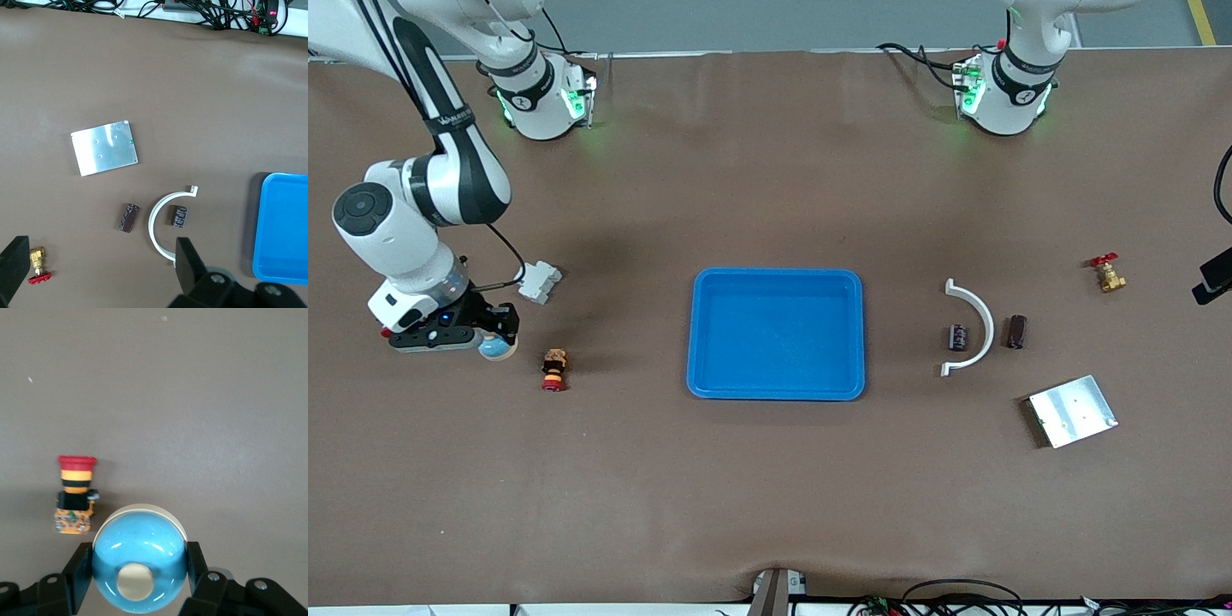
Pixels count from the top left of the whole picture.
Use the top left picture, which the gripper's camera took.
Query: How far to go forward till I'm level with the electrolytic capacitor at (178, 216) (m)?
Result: About 0.402m.
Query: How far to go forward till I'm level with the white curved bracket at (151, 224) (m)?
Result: About 0.402m.
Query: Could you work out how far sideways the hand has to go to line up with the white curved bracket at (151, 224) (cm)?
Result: 8.6cm right.
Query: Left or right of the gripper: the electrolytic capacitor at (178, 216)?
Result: Right.
